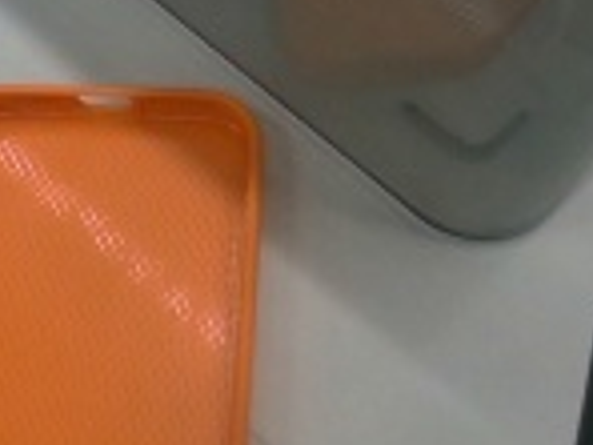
am i right that point (118, 370) is further from camera than point (218, 46)
Write 1 for yes and 0 for no. 0
Which is nearer in depth, point (530, 254) or point (426, 58)? Tell me briefly. Point (426, 58) is closest.
From the viewpoint of this shot, is point (522, 298) under 100 mm away? Write 1 for yes and 0 for no. 0
depth of point (382, 214)
Tell me briefly. I'd say 203 mm.
Report the depth value at point (586, 250). Tell me briefly. Its depth is about 201 mm.
